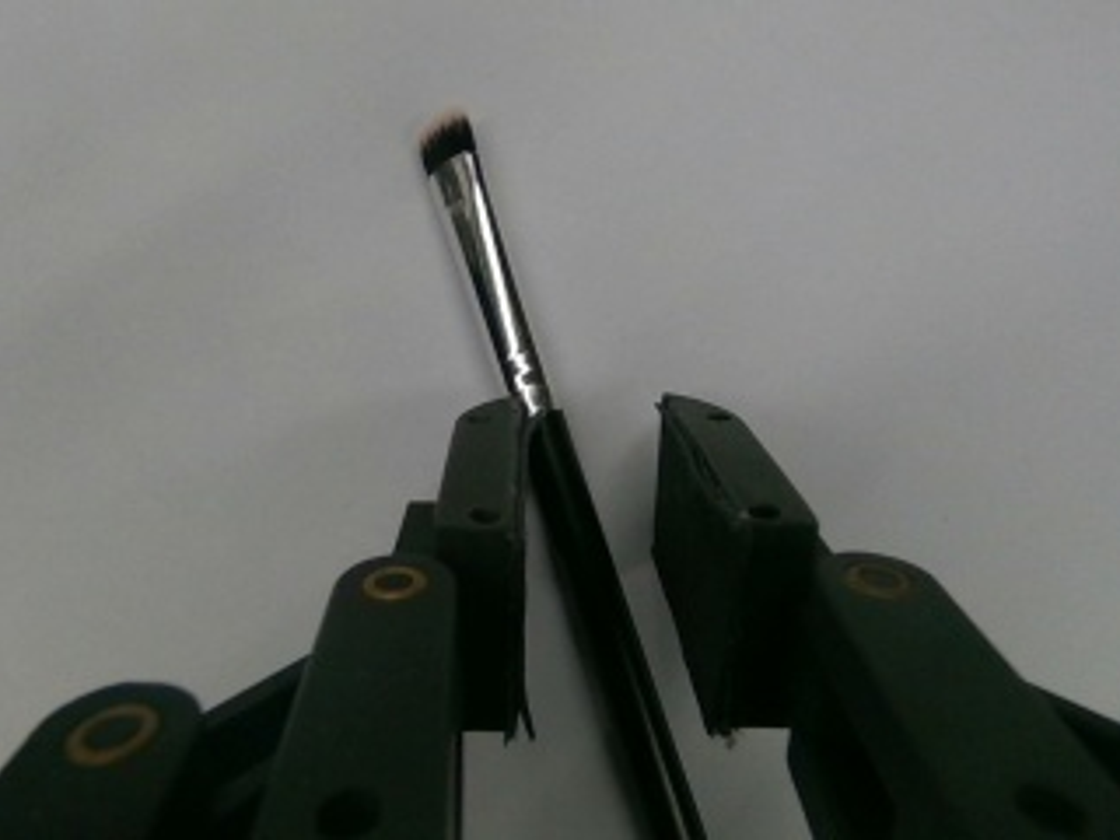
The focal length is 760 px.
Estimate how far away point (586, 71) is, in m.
0.121
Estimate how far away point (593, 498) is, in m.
0.106
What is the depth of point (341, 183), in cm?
11.9
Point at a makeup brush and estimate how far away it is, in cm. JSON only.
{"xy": [610, 645], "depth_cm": 10.7}
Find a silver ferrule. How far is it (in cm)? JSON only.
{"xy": [460, 190], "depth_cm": 11.9}
